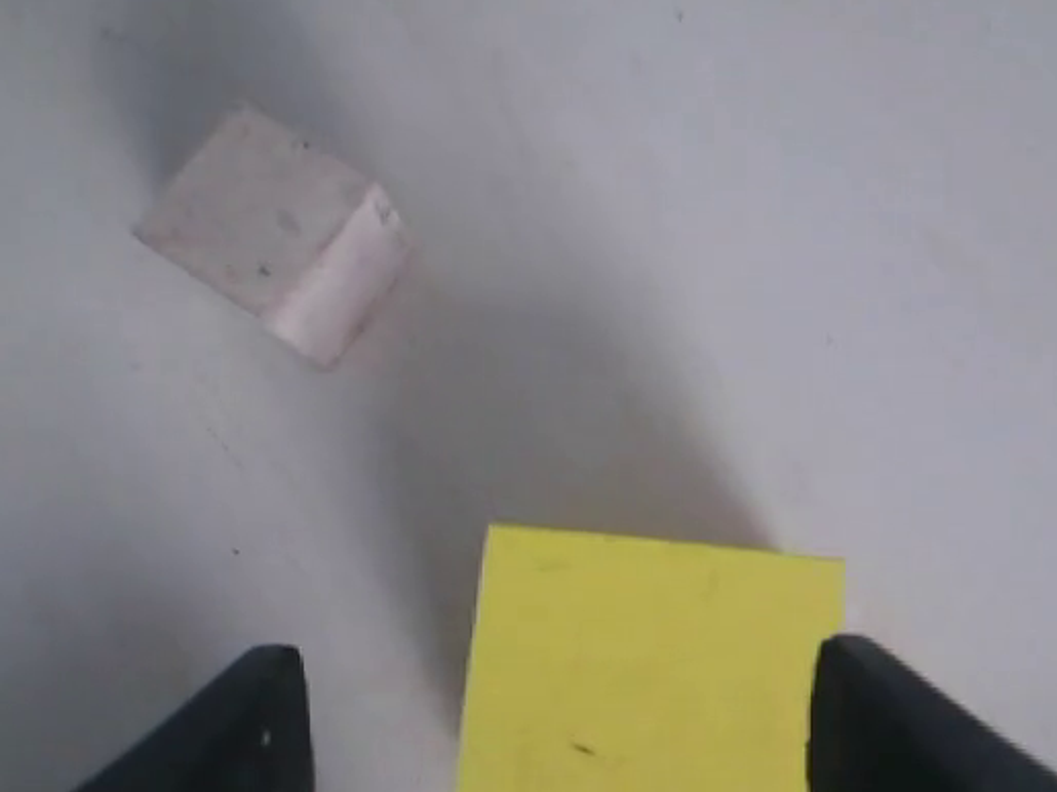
1. After a horizontal flip of the image, would the yellow cube at [645, 729] sit on the right side of the whitish cube at [273, 230]?
no
2. Would pulling the whitish cube at [273, 230] toward the yellow cube at [645, 729] mean dragging it to the left in the image?
no
